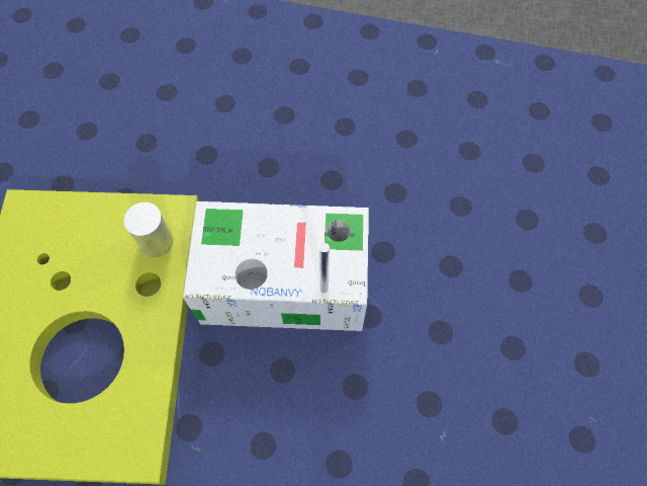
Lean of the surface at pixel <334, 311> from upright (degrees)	0
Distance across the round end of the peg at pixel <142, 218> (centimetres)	2
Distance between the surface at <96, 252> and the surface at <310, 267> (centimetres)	13
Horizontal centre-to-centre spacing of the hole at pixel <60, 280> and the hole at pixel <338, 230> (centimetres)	15
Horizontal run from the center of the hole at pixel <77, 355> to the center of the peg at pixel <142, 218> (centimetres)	7
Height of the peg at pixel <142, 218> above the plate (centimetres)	3
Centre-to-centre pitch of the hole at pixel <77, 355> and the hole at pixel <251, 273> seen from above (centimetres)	10
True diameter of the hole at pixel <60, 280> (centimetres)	1
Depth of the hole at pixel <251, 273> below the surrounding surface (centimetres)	2
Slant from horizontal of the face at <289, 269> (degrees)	0
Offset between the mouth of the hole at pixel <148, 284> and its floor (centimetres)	1
